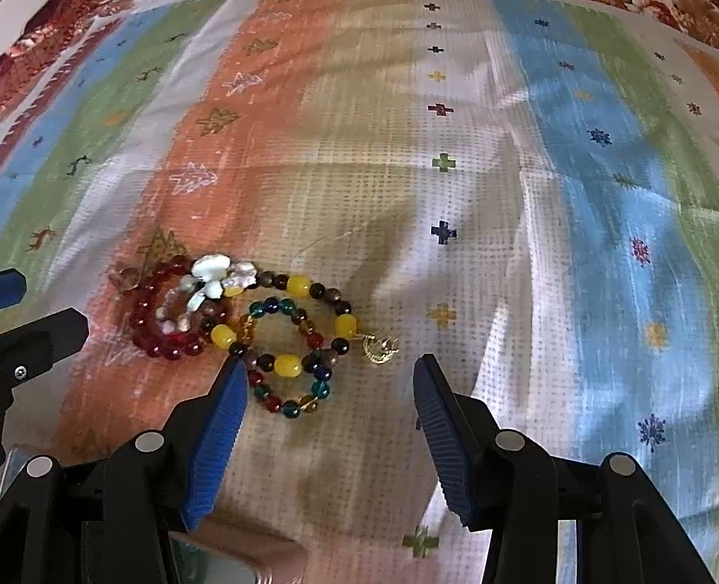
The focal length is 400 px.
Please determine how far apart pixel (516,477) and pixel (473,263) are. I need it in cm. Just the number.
16.7
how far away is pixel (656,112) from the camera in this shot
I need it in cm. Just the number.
28.5
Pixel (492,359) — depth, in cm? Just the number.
19.5
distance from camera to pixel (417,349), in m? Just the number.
0.202
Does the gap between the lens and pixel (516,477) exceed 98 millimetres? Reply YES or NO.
NO
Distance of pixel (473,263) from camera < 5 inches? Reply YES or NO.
NO
